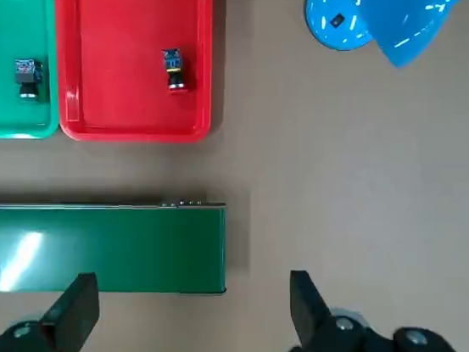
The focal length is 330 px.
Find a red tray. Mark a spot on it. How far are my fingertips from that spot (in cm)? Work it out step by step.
Where the fingertips would meet: pixel (196, 273), depth ~ 15.6 cm
Red tray: pixel (127, 8), depth ~ 57.3 cm
Forward = object depth - fingertip depth = 57.3 - 15.6 = 41.7 cm
Right of the fingertips ~ -14.4 cm
Down from the fingertips ~ -31.9 cm
Total distance = sqrt(forward**2 + right**2 + down**2) = sqrt(41.7**2 + (-14.4)**2 + (-31.9)**2) = 54.4 cm
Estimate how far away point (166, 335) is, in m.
0.654
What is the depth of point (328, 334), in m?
0.092
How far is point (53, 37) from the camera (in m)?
0.555
